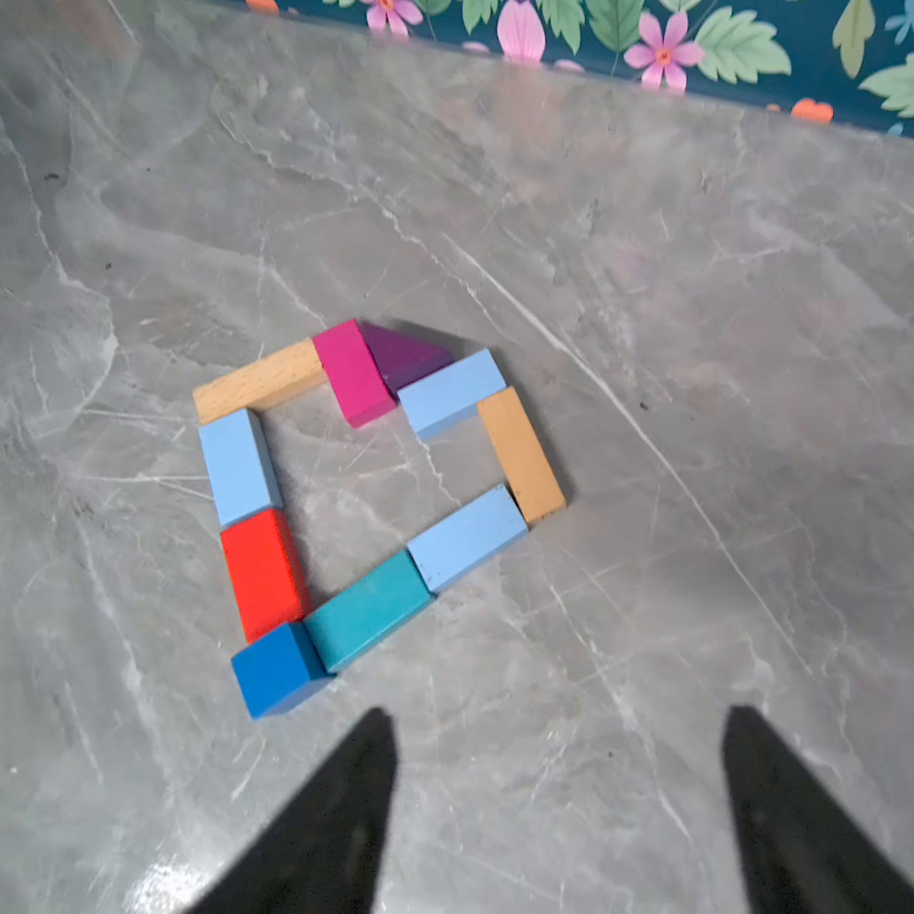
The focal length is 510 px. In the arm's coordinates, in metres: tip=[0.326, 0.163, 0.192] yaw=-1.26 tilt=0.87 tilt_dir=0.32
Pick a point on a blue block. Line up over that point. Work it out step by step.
Blue block: pixel (484, 528)
Where the gripper would land: (538, 709)
Error right in the image ≈ -0.029 m
Error up in the image ≈ 0.085 m
Image right, in the arm's axes = (cos(yaw), sin(yaw)) = (cos(-1.26), sin(-1.26)) = (0.306, -0.952)
Image up, in the arm's axes = (-sin(yaw), cos(yaw)) = (0.952, 0.306)
Move = error right × image right + error up × image up = -0.029 × (0.306, -0.952) + 0.085 × (0.952, 0.306) = (0.072, 0.054) m
New position = tip + move = (0.326, 0.163) + (0.072, 0.054) = (0.398, 0.217) m
Length of the move = √(0.072² + 0.054²) = 0.090 m
Already lined up (within 0.02 m)? 0.090 ≥ 0.02, so no
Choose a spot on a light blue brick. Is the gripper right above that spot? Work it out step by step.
Light blue brick: pixel (235, 449)
Where the gripper would land: (538, 709)
Error right in the image ≈ -0.178 m
Error up in the image ≈ 0.127 m
Image right, in the arm's axes = (cos(yaw), sin(yaw)) = (cos(-1.26), sin(-1.26)) = (0.306, -0.952)
Image up, in the arm's axes = (-sin(yaw), cos(yaw)) = (0.952, 0.306)
Move = error right × image right + error up × image up = -0.178 × (0.306, -0.952) + 0.127 × (0.952, 0.306) = (0.066, 0.208) m
New position = tip + move = (0.326, 0.163) + (0.066, 0.208) = (0.392, 0.371) m
Length of the move = √(0.066² + 0.208²) = 0.218 m
Lined up (within 0.02 m)? 0.218 ≥ 0.02, so no
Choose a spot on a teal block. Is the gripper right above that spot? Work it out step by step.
Teal block: pixel (347, 626)
Where the gripper would land: (538, 709)
Error right in the image ≈ -0.100 m
Error up in the image ≈ 0.036 m
Image right, in the arm's axes = (cos(yaw), sin(yaw)) = (cos(-1.26), sin(-1.26)) = (0.306, -0.952)
Image up, in the arm's axes = (-sin(yaw), cos(yaw)) = (0.952, 0.306)
Move = error right × image right + error up × image up = -0.100 × (0.306, -0.952) + 0.036 × (0.952, 0.306) = (0.004, 0.106) m
New position = tip + move = (0.326, 0.163) + (0.004, 0.106) = (0.330, 0.269) m
Length of the move = √(0.004² + 0.106²) = 0.106 m
Lined up (within 0.02 m)? 0.106 ≥ 0.02, so no
